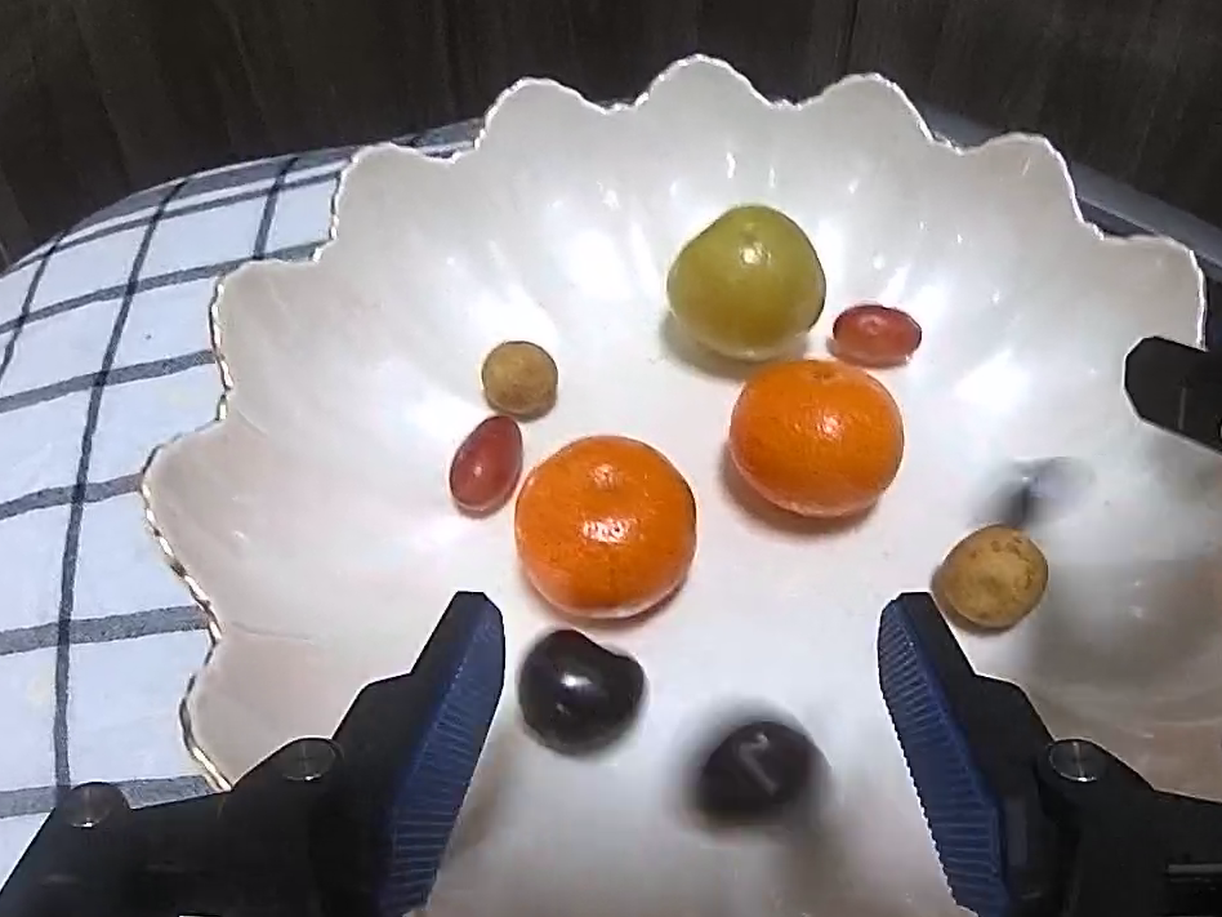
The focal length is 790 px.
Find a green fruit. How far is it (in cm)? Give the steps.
Location: (746, 288)
Opposite edges: (689, 332), (807, 239)
Apparent size = sqrt((807 - 689)^2 + (332 - 239)^2) = 150 px
True size: about 4.5 cm
Depth = focal length * true size / apparent size = 790 * 4.5 / 150 = 23.7 cm
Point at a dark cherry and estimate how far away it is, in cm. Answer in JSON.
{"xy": [581, 695], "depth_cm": 15.8}
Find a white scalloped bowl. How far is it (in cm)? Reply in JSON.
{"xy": [581, 899], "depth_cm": 12.8}
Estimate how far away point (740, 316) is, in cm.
22.9
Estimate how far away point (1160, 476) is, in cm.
20.0
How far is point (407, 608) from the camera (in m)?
0.19
